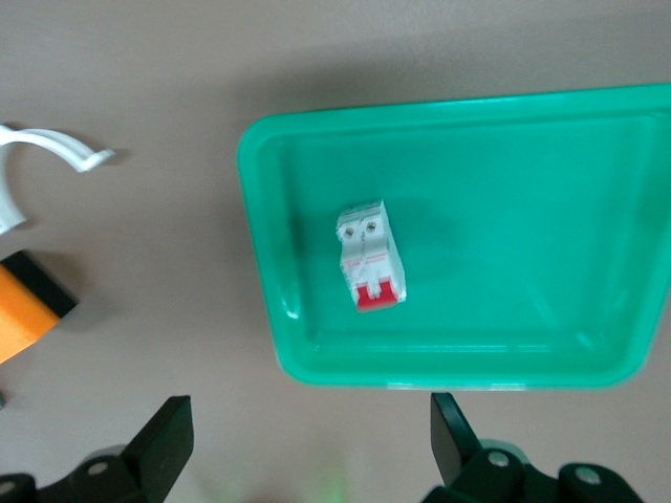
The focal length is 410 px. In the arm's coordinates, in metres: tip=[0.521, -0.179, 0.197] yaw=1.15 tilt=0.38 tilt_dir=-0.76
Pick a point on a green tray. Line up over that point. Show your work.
Green tray: pixel (257, 211)
Where the gripper would land: (350, 231)
Gap right in the picture: about -0.077 m
Gap up in the picture: about 0.008 m
Picture right, in the arm's axes = (cos(yaw), sin(yaw)) = (cos(1.15), sin(1.15)) = (0.408, 0.913)
Picture up, in the arm's axes = (-sin(yaw), cos(yaw)) = (-0.913, 0.408)
Move = gap right * picture right + gap up * picture up = -0.077 * (0.408, 0.913) + 0.008 * (-0.913, 0.408) = (-0.039, -0.067) m
Goal = tip + move = (0.521, -0.179) + (-0.039, -0.067) = (0.482, -0.246) m
Length of the move = sqrt((-0.039)^2 + (-0.067)^2) = 0.078 m
Lined up already (within 0.02 m)? 0.078 >= 0.02, so no
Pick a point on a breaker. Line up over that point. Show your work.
Breaker: pixel (369, 257)
Where the gripper would land: (350, 231)
Gap right in the picture: about 0.017 m
Gap up in the picture: about -0.010 m
Picture right, in the arm's axes = (cos(yaw), sin(yaw)) = (cos(1.15), sin(1.15)) = (0.408, 0.913)
Picture up, in the arm's axes = (-sin(yaw), cos(yaw)) = (-0.913, 0.408)
Move = gap right * picture right + gap up * picture up = 0.017 * (0.408, 0.913) + (-0.010) * (-0.913, 0.408) = (0.016, 0.011) m
Goal = tip + move = (0.521, -0.179) + (0.016, 0.011) = (0.537, -0.168) m
Length of the move = sqrt(0.016^2 + 0.011^2) = 0.019 m
Lined up already (within 0.02 m)? 0.019 < 0.02, so yes
